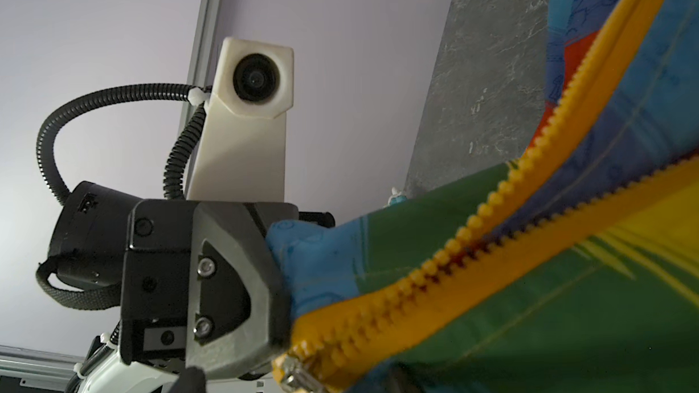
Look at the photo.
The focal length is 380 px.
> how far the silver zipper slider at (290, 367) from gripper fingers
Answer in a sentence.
The distance from the fingertips to the silver zipper slider at (290, 367) is 0.007 m.
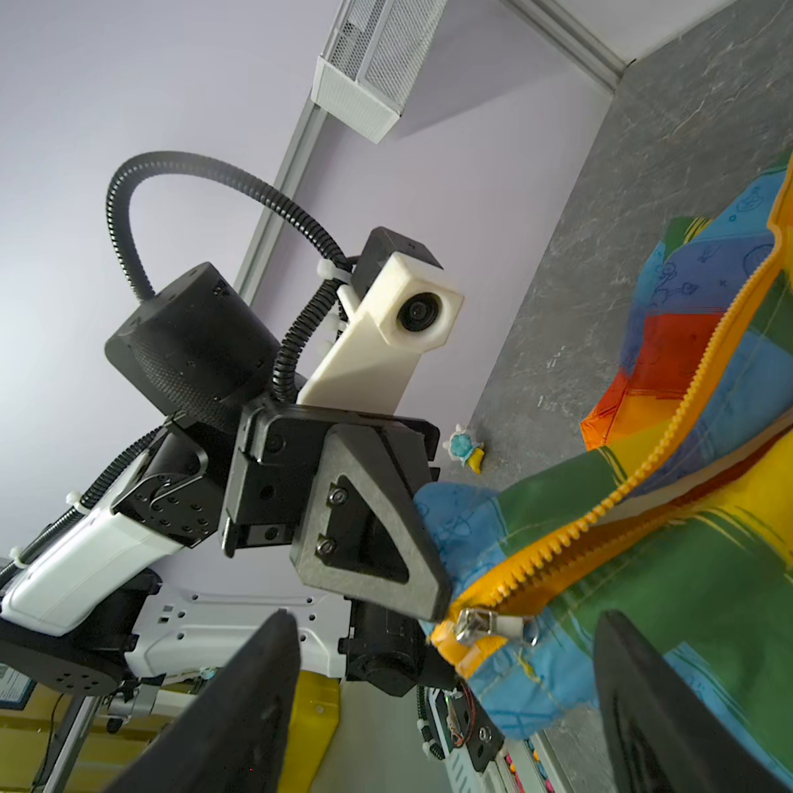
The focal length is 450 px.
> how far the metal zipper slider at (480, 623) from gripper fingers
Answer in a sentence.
The distance from the fingertips to the metal zipper slider at (480, 623) is 0.052 m.
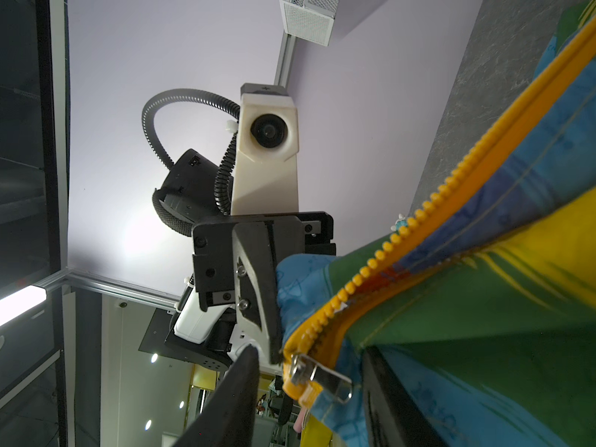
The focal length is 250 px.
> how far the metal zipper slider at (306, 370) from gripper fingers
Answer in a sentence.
The distance from the fingertips to the metal zipper slider at (306, 370) is 0.004 m.
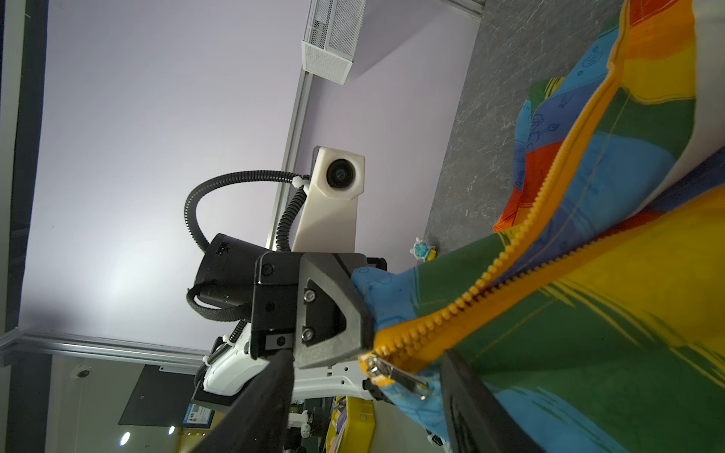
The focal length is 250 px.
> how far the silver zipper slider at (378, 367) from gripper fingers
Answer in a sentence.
The distance from the fingertips to the silver zipper slider at (378, 367) is 0.007 m.
